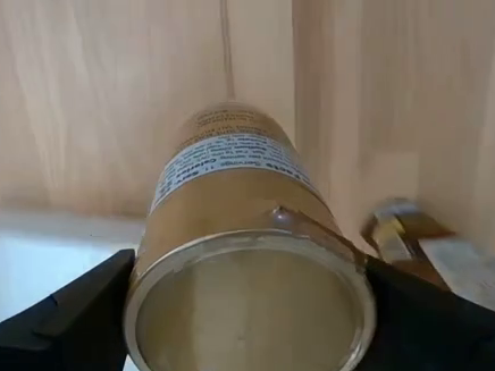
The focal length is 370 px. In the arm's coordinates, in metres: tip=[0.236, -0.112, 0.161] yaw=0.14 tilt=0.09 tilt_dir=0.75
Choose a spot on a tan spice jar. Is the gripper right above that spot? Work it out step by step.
Tan spice jar: at (248, 272)
Going straight down, the gripper lands at: (237, 271)
Error right in the image ≈ -0.002 m
Error up in the image ≈ 0.012 m
Image right, in the arm's axes = (cos(yaw), sin(yaw)) = (cos(0.14), sin(0.14)) = (0.990, 0.140)
Image up, in the arm's axes = (-sin(yaw), cos(yaw)) = (-0.140, 0.990)
Move = error right × image right + error up × image up = -0.002 × (0.990, 0.140) + 0.012 × (-0.140, 0.990) = (-0.004, 0.012) m
New position = tip + move = (0.236, -0.112) + (-0.004, 0.012) = (0.232, -0.100) m
Distance to move = √((-0.004)² + 0.012²) = 0.013 m
Lined up (within 0.02 m)? 0.013 < 0.02, so yes
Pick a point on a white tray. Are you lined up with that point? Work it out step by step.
White tray: at (8, 267)
Going straight down, the gripper lands at: (237, 271)
Error right in the image ≈ -0.154 m
Error up in the image ≈ -0.079 m
Image right, in the arm's axes = (cos(yaw), sin(yaw)) = (cos(0.14), sin(0.14)) = (0.990, 0.140)
Image up, in the arm's axes = (-sin(yaw), cos(yaw)) = (-0.140, 0.990)
Move = error right × image right + error up × image up = -0.154 × (0.990, 0.140) + (-0.079) × (-0.140, 0.990) = (-0.141, -0.100) m
New position = tip + move = (0.236, -0.112) + (-0.141, -0.100) = (0.095, -0.212) m
Distance to move = √((-0.141)² + (-0.100)²) = 0.173 m
Lined up (within 0.02 m)? 0.173 ≥ 0.02, so no
